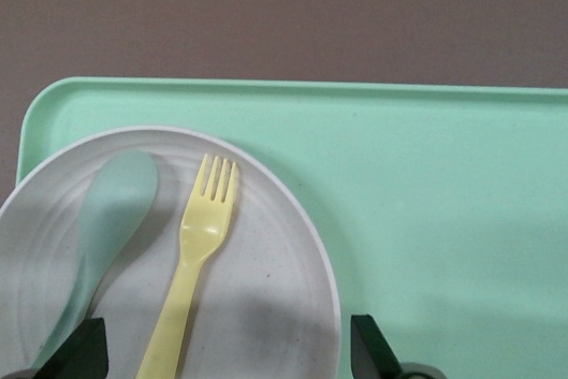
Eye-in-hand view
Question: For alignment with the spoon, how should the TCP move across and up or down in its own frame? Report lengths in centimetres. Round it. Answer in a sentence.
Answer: Move 6 cm to the left and 4 cm up to align with the spoon.

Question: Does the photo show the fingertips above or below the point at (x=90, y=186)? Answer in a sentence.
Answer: The fingertips appear below the point at (x=90, y=186) in the photo.

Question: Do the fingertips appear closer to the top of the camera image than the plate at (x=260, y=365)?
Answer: Yes.

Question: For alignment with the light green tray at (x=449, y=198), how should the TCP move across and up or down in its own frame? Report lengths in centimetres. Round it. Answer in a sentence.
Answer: Move 11 cm to the right and 4 cm up to align with the light green tray.

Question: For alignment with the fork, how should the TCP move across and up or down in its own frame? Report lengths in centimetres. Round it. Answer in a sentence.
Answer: Move 2 cm to the left and 3 cm up to align with the fork.

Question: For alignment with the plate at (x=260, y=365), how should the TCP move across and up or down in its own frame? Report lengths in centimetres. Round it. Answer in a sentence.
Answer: Move 1 cm to the right and 5 cm down to align with the plate.

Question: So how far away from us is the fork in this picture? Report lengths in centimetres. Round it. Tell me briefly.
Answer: Approximately 22 cm.

